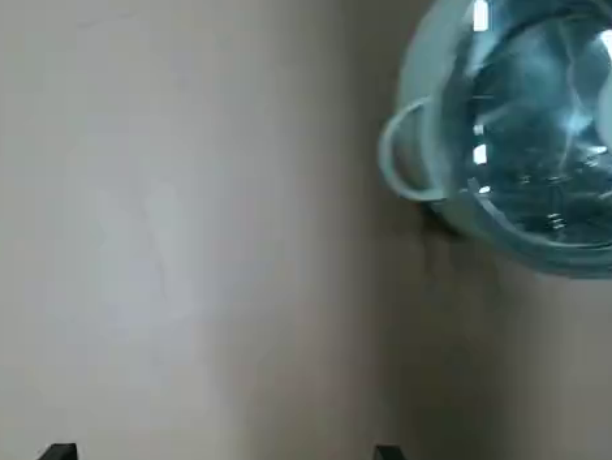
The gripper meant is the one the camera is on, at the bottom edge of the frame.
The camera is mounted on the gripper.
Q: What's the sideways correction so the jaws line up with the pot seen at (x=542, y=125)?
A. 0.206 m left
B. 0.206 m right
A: B.
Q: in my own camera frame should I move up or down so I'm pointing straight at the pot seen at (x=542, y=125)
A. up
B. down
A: A.
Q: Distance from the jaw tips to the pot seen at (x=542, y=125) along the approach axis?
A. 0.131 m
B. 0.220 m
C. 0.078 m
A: B.
